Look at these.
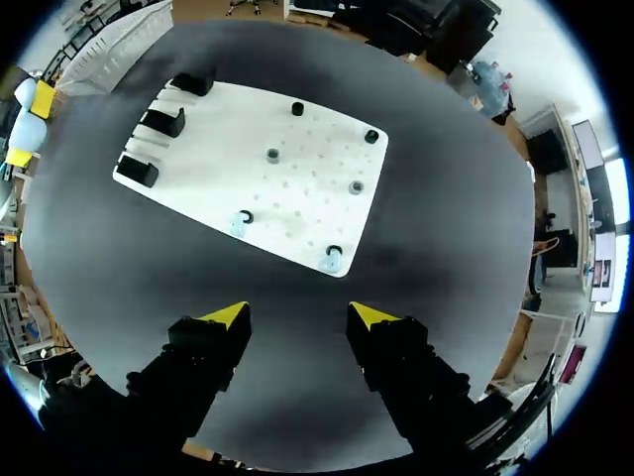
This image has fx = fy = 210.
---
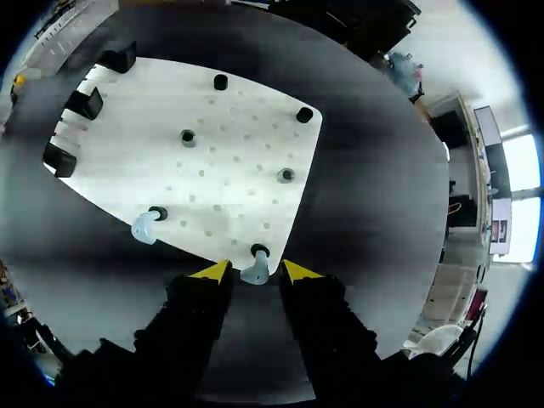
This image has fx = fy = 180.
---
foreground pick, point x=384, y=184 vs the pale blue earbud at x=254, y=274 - the pale blue earbud at x=254, y=274
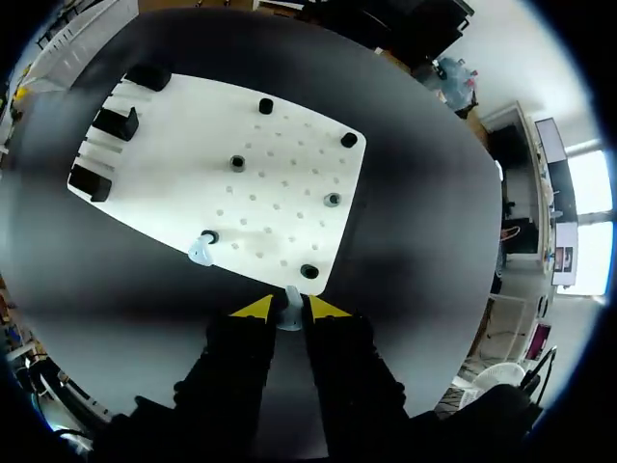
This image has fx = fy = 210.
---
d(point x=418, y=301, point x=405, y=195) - 12 cm
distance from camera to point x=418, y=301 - 20 cm
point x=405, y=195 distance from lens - 20 cm
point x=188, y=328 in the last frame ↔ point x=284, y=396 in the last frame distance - 12 cm
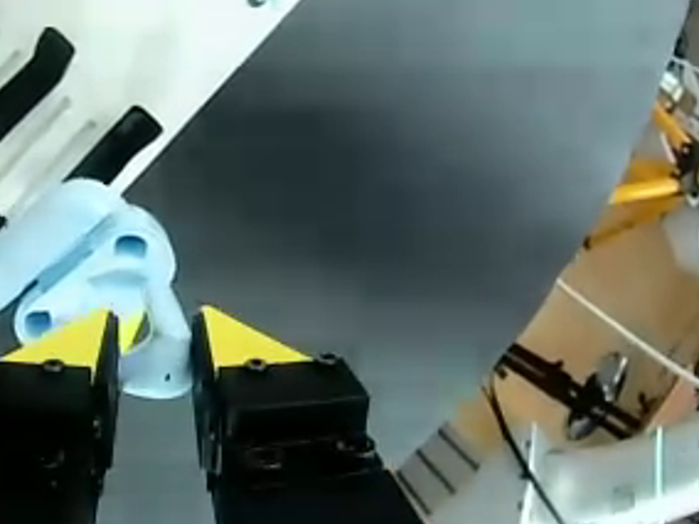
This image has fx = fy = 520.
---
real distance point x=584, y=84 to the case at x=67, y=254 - 44 cm
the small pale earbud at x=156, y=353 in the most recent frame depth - 11 cm
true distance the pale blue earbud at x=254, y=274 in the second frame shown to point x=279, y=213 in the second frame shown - 6 cm
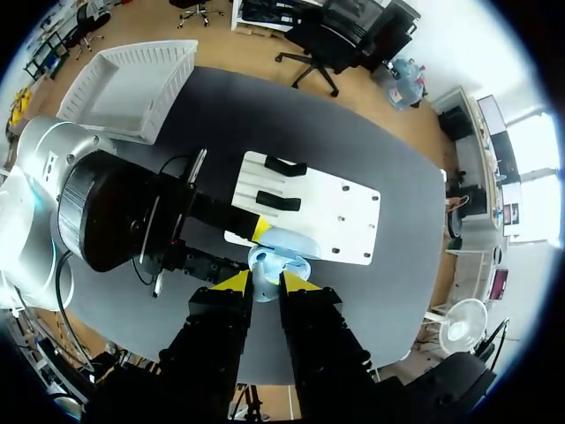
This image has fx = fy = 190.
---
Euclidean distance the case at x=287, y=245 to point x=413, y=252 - 46 cm
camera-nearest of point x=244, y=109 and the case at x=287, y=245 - the case at x=287, y=245
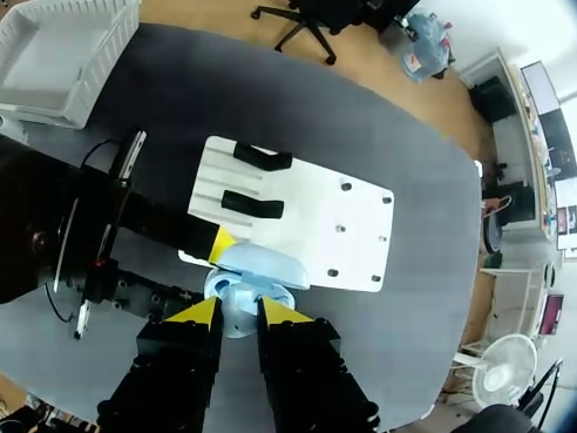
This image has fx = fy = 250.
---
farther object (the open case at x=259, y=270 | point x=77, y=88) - point x=77, y=88
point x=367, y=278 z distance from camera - 35 cm
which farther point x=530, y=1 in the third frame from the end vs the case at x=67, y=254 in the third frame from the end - point x=530, y=1 in the third frame from the end
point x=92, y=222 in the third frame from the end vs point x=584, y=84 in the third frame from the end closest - point x=92, y=222 in the third frame from the end
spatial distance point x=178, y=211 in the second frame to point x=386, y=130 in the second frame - 26 cm
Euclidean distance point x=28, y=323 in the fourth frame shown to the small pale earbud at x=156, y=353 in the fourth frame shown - 5 cm
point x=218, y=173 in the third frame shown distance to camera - 15 cm
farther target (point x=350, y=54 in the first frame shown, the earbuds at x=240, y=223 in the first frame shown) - point x=350, y=54 in the first frame shown
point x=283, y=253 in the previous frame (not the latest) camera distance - 13 cm
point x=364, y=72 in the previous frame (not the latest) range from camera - 144 cm
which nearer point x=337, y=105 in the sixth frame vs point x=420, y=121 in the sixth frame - point x=337, y=105 in the sixth frame
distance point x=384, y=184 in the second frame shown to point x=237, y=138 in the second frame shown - 17 cm
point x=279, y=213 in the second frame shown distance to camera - 14 cm
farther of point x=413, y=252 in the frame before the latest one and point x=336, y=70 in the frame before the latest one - point x=336, y=70 in the frame before the latest one
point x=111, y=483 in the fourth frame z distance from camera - 33 cm
